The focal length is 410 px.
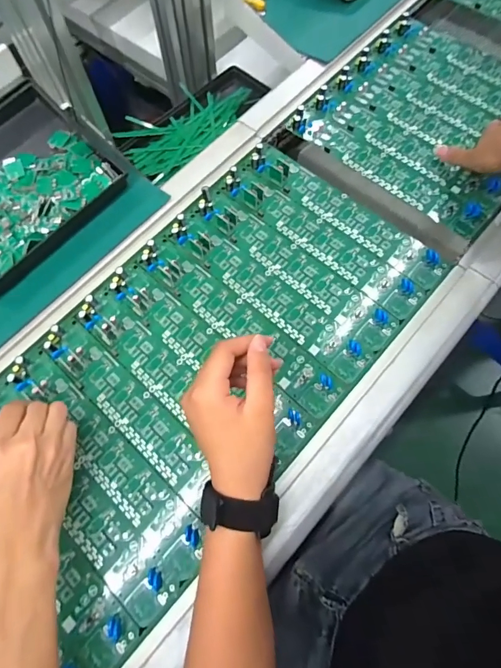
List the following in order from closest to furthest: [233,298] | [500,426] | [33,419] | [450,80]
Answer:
[33,419] → [233,298] → [450,80] → [500,426]

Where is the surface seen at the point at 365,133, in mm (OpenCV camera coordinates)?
(150, -268, 549)

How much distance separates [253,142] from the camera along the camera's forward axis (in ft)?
1.736

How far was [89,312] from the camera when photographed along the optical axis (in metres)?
0.449

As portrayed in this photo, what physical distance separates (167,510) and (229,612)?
117mm

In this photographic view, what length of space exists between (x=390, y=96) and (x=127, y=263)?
0.431 meters

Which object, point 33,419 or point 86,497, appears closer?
point 33,419

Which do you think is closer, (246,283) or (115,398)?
(115,398)

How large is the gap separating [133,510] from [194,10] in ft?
2.260

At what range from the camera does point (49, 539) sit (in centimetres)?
32.4

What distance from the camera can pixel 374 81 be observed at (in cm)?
57.9

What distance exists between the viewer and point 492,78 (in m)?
0.582

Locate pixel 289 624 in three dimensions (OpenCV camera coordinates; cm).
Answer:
(4.0, 31.7, 46.2)

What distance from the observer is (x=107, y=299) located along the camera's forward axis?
46.4 cm

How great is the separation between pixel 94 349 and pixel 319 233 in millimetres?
295

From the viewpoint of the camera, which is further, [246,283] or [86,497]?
[246,283]

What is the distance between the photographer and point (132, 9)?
808 millimetres

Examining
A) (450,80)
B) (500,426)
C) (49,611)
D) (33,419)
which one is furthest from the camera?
(500,426)

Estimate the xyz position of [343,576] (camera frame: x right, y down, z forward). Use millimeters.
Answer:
(102, 274, 478)

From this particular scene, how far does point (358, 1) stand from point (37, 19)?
0.483 m

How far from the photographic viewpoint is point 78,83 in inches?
20.78

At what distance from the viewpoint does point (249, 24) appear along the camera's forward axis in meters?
0.601

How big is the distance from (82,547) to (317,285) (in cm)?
35.4
